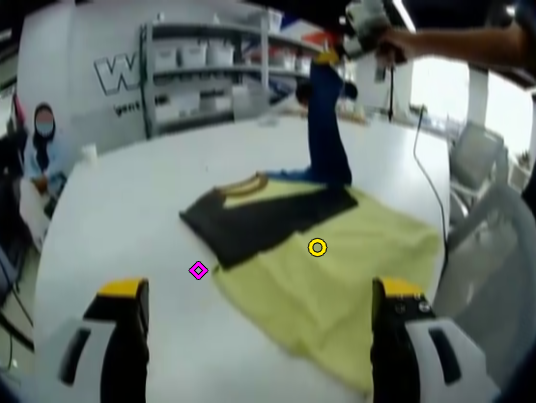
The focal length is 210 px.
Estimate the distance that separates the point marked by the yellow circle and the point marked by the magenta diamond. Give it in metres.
approx 0.17 m
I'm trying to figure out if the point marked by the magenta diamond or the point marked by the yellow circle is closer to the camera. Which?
That would be the point marked by the magenta diamond.
